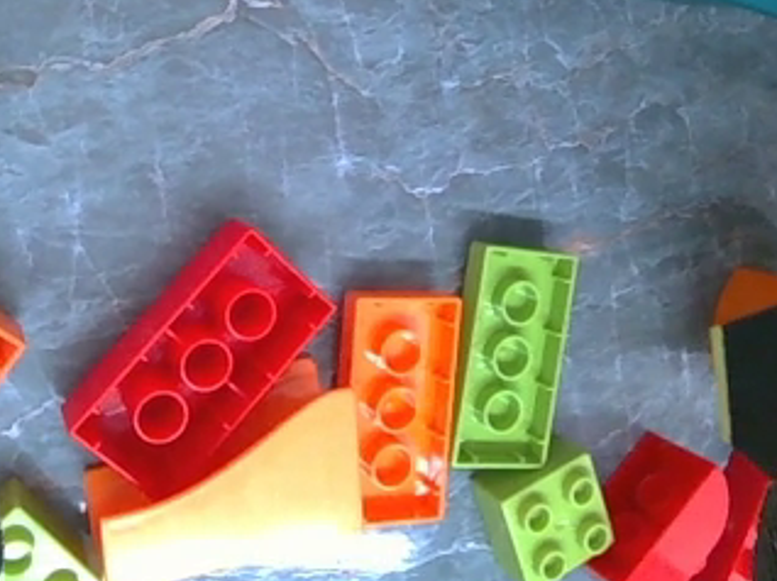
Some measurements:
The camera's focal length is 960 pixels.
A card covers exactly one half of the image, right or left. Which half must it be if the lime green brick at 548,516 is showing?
left
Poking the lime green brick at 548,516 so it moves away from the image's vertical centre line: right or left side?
left
